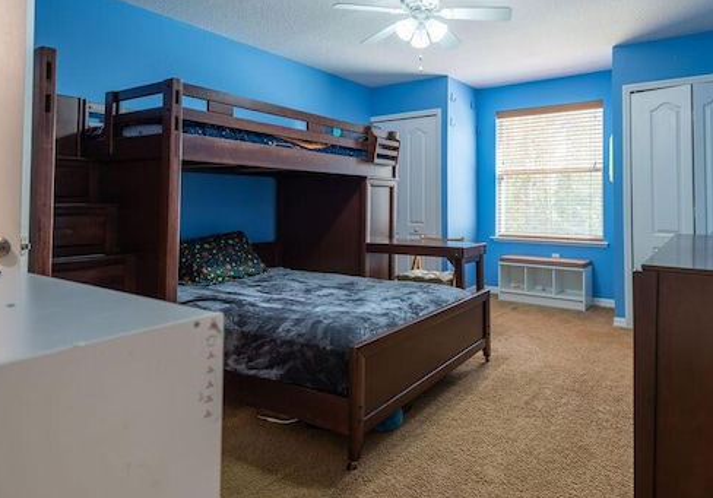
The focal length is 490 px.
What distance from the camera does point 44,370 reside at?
482 mm

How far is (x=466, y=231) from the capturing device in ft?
18.2

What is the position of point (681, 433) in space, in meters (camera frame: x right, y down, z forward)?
(0.75, 0.43, 1.10)

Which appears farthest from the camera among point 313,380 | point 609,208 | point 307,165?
point 609,208

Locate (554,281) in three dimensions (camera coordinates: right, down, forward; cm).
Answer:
(202, 33, 491)

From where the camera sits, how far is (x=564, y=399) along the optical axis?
2583 millimetres

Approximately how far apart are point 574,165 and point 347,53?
2.63 meters

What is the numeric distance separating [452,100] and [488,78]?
1.48ft

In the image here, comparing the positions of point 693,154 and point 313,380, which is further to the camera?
point 693,154

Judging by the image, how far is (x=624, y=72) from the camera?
4.08 metres

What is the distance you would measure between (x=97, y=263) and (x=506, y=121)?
4.49 m

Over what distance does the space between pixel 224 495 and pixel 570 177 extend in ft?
15.3

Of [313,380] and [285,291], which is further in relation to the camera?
[285,291]

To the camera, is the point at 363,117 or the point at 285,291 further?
the point at 363,117

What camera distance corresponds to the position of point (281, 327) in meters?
2.24

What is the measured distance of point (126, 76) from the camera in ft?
11.3

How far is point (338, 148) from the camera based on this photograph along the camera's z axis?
374 centimetres

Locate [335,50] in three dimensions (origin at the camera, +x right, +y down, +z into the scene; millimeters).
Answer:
(-182, -1756, 4378)

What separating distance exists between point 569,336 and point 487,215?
7.16 feet

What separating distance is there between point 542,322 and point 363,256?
172 centimetres

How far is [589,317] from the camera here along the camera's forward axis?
14.6ft

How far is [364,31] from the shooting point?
12.9 feet

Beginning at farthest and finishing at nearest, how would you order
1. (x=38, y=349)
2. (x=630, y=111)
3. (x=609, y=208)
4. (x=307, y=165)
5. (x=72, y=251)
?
(x=609, y=208) → (x=630, y=111) → (x=307, y=165) → (x=72, y=251) → (x=38, y=349)
